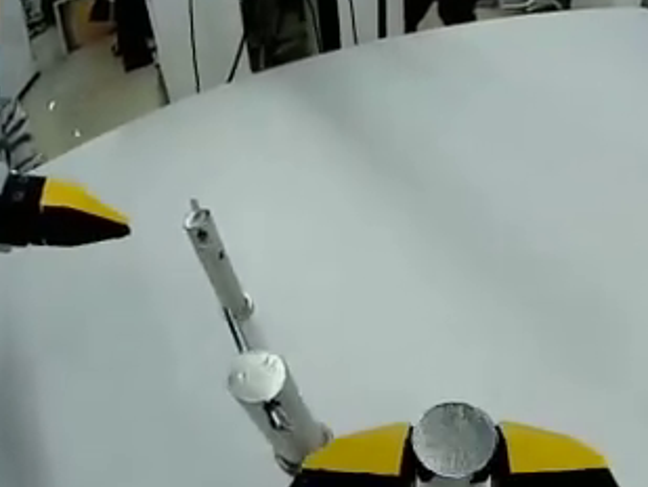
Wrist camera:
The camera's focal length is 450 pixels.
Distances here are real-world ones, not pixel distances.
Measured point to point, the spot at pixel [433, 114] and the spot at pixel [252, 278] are 21.7 cm apart.
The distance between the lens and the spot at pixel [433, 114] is 36.3 cm.
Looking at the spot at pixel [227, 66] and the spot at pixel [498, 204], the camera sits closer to the spot at pixel [498, 204].
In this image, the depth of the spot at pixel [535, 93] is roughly 37.7 cm.
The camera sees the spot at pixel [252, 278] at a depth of 25.2 cm.
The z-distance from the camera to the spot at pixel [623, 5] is 226.2 cm.
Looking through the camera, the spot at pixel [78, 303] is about 26.0 cm away.
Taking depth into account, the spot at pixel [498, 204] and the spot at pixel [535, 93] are 18.9 cm apart.
